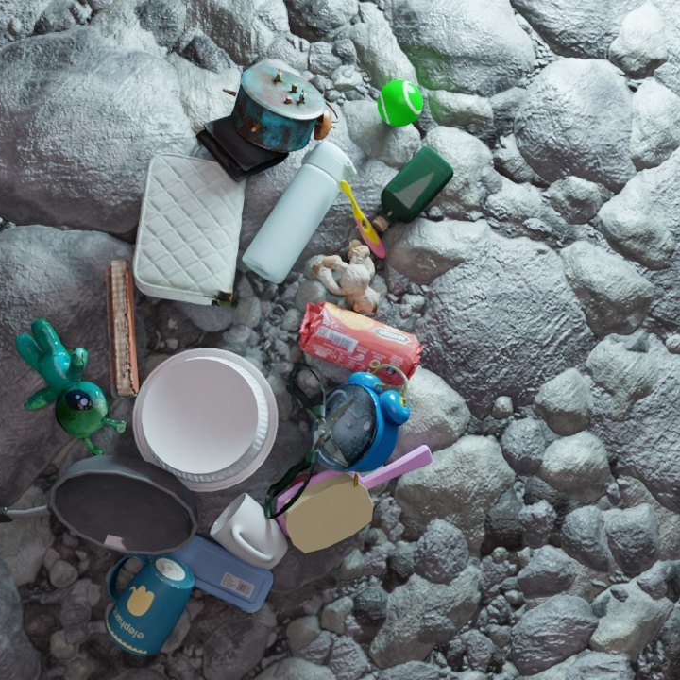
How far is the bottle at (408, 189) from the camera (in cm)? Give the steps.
Opposite edges: (443, 158), (375, 228)
Actual size across the line of sight ≈ 13.9 cm
Size in the image = √((443 - 375)² + (228 - 158)²) = 98 px
Focal length ≈ 870 px
Distance from the camera = focal length · actual size / size in the image = 870 · 13.9 / 98 = 123.4 cm
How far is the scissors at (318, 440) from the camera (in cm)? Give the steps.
Opposite edges: (302, 362), (266, 517)
Actual size across the line of sight ≈ 21.1 cm
Size in the image = √((302 - 266)² + (517 - 362)²) = 159 px
Distance from the camera = focal length · actual size / size in the image = 870 · 21.1 / 159 = 115.5 cm
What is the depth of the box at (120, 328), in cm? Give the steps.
Opposite edges: (117, 259), (126, 397)
Actual size across the line of sight ≈ 18.5 cm
Size in the image = √((126 - 117)² + (397 - 259)²) = 138 px
Distance from the camera = focal length · actual size / size in the image = 870 · 18.5 / 138 = 116.6 cm
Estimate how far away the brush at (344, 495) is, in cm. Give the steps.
Opposite edges: (285, 534), (429, 447)
Actual size across the line of sight ≈ 22.7 cm
Size in the image = √((429 - 285)² + (534 - 447)²) = 168 px
Distance from the camera = focal length · actual size / size in the image = 870 · 22.7 / 168 = 117.6 cm
